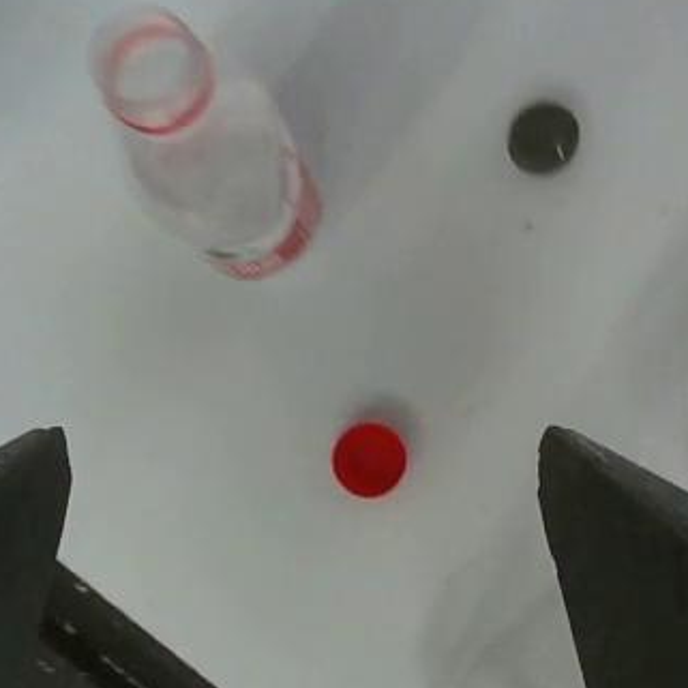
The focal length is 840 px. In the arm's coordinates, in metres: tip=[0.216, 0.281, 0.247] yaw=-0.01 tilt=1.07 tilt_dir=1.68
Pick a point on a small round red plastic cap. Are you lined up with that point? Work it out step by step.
Small round red plastic cap: pixel (369, 451)
Spot straight below the gripper: (421, 480)
Offset right in the image ≈ -0.021 m
Offset up in the image ≈ 0.013 m
Image right, in the arm's axes = (cos(yaw), sin(yaw)) = (cos(-0.01), sin(-0.01)) = (1.000, -0.010)
Image up, in the arm's axes = (-sin(yaw), cos(yaw)) = (0.010, 1.000)
Move = offset right * image right + offset up * image up = -0.021 * (1.000, -0.010) + 0.013 * (0.010, 1.000) = (-0.021, 0.013) m
Goal = tip + move = (0.216, 0.281) + (-0.021, 0.013) = (0.195, 0.294) m
Length of the move = sqrt((-0.021)^2 + 0.013^2) = 0.025 m
Lined up (within 0.02 m)? 0.025 >= 0.02, so no
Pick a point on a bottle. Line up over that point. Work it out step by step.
Bottle: pixel (221, 176)
Spot straight below the gripper: (421, 480)
Offset right in the image ≈ -0.047 m
Offset up in the image ≈ 0.093 m
Image right, in the arm's axes = (cos(yaw), sin(yaw)) = (cos(-0.01), sin(-0.01)) = (1.000, -0.010)
Image up, in the arm's axes = (-sin(yaw), cos(yaw)) = (0.010, 1.000)
Move = offset right * image right + offset up * image up = -0.047 * (1.000, -0.010) + 0.093 * (0.010, 1.000) = (-0.046, 0.093) m
Goal = tip + move = (0.216, 0.281) + (-0.046, 0.093) = (0.170, 0.374) m
Length of the move = sqrt((-0.046)^2 + 0.093^2) = 0.104 m
Lined up to begin with (within 0.02 m)? 0.104 >= 0.02, so no
